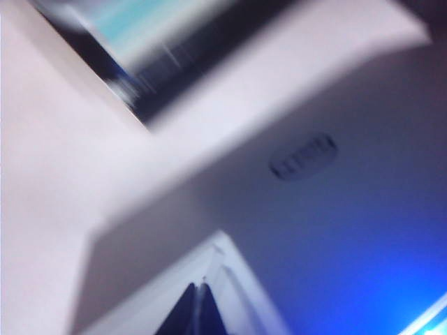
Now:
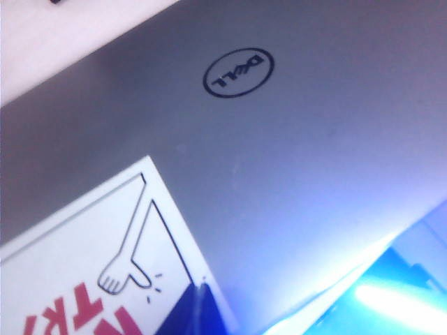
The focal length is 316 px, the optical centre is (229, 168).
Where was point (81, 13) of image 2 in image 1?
[169, 138]
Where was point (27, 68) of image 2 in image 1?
[128, 187]
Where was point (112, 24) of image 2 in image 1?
[196, 146]
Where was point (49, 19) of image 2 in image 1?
[143, 145]
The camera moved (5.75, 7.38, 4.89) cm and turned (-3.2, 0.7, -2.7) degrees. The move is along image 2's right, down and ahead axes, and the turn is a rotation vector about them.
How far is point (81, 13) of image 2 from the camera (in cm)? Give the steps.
Match in image 1: (169, 138)
Lens distortion: small
Without the rotation = (169, 138) rotated by (3.2, -0.7, 2.7) degrees = (166, 117)
Disparity in y = 117 - 13 = 104 px
Pixels from centre = 117 - 168 = -51 px
Depth = (focal length * move down - pixels from centre * move ahead) / disparity = (316 * 7.38 - (-51) * 4.89) / 104 = (2332.08 - (-249.39)) / 104 = 2581.47 / 104 = 24.8 cm
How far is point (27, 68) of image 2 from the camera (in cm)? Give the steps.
Match in image 1: (128, 187)
Lens distortion: small
Without the rotation = (128, 187) rotated by (3.2, -0.7, 2.7) degrees = (124, 164)
Disparity in x = 124 - 27 = 97 px
Pixels from centre = 124 - 229 = -105 px
Depth = (focal length * move right - pixels from centre * move ahead) / disparity = (316 * 5.75 - (-105) * 4.89) / 97 = (1817 - (-513.45)) / 97 = 2330.45 / 97 = 24.0 cm
